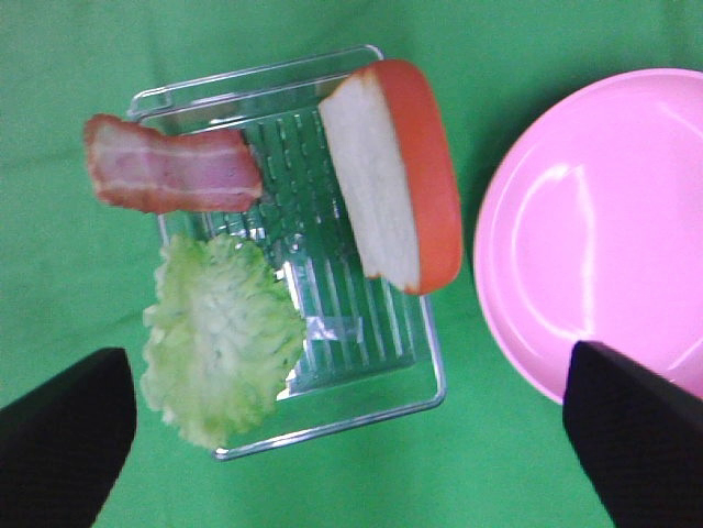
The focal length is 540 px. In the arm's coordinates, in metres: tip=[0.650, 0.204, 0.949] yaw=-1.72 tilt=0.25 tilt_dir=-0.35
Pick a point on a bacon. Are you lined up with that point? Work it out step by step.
Bacon: at (143, 169)
Going straight down, the gripper lands at: (324, 249)
Error right in the image ≈ -0.091 m
Error up in the image ≈ 0.047 m
Image right, in the arm's axes = (cos(yaw), sin(yaw)) = (cos(-1.72), sin(-1.72)) = (-0.149, -0.989)
Image up, in the arm's axes = (-sin(yaw), cos(yaw)) = (0.989, -0.149)
Move = error right × image right + error up × image up = -0.091 × (-0.149, -0.989) + 0.047 × (0.989, -0.149) = (0.060, 0.083) m
Goal = tip + move = (0.650, 0.204) + (0.060, 0.083) = (0.710, 0.287) m
Distance to move = √(0.060² + 0.083²) = 0.102 m
Lined up (within 0.02 m)? 0.102 ≥ 0.02, so no
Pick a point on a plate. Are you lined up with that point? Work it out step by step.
Plate: at (589, 241)
Going straight down, the gripper lands at: (324, 249)
Error right in the image ≈ 0.168 m
Error up in the image ≈ 0.007 m
Image right, in the arm's axes = (cos(yaw), sin(yaw)) = (cos(-1.72), sin(-1.72)) = (-0.149, -0.989)
Image up, in the arm's axes = (-sin(yaw), cos(yaw)) = (0.989, -0.149)
Move = error right × image right + error up × image up = 0.168 × (-0.149, -0.989) + 0.007 × (0.989, -0.149) = (-0.018, -0.167) m
Goal = tip + move = (0.650, 0.204) + (-0.018, -0.167) = (0.632, 0.037) m
Distance to move = √((-0.018)² + (-0.167)²) = 0.168 m
Lined up (within 0.02 m)? 0.168 ≥ 0.02, so no
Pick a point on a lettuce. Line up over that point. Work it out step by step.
Lettuce: at (223, 347)
Going straight down, the gripper lands at: (324, 249)
Error right in the image ≈ -0.058 m
Error up in the image ≈ -0.053 m
Image right, in the arm's axes = (cos(yaw), sin(yaw)) = (cos(-1.72), sin(-1.72)) = (-0.149, -0.989)
Image up, in the arm's axes = (-sin(yaw), cos(yaw)) = (0.989, -0.149)
Move = error right × image right + error up × image up = -0.058 × (-0.149, -0.989) + (-0.053) × (0.989, -0.149) = (-0.044, 0.065) m
Goal = tip + move = (0.650, 0.204) + (-0.044, 0.065) = (0.606, 0.269) m
Distance to move = √((-0.044)² + 0.065²) = 0.078 m
Already lined up (within 0.02 m)? 0.078 ≥ 0.02, so no
